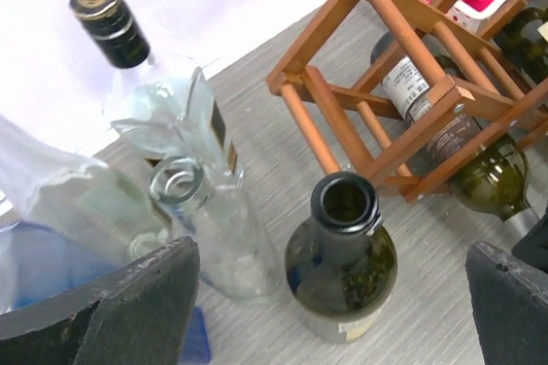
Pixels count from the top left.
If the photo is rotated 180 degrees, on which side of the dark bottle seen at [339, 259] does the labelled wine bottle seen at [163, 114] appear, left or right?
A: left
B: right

B

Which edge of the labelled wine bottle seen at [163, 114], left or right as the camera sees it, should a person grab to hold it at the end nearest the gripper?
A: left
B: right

B

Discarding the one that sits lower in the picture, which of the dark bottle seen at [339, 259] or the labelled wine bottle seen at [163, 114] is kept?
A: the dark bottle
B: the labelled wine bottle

B

